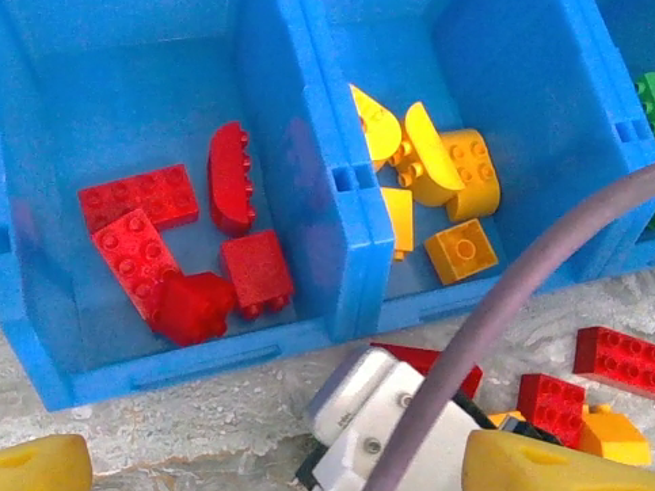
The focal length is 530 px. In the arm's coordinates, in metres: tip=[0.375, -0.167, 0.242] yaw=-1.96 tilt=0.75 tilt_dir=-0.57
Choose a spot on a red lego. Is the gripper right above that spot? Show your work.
Red lego: at (610, 357)
Spot straight below the gripper: (211, 435)
Gap right in the image ≈ 0.247 m
Gap up in the image ≈ 0.045 m
Image right, in the arm's axes = (cos(yaw), sin(yaw)) = (cos(-1.96), sin(-1.96)) = (-0.379, -0.925)
Image up, in the arm's axes = (-sin(yaw), cos(yaw)) = (0.925, -0.379)
Move = gap right × image right + gap up × image up = 0.247 × (-0.379, -0.925) + 0.045 × (0.925, -0.379) = (-0.052, -0.246) m
Goal = tip + move = (0.375, -0.167) + (-0.052, -0.246) = (0.323, -0.413) m
Distance to move = √((-0.052)² + (-0.246)²) = 0.251 m
Lined up (within 0.02 m)? 0.251 ≥ 0.02, so no
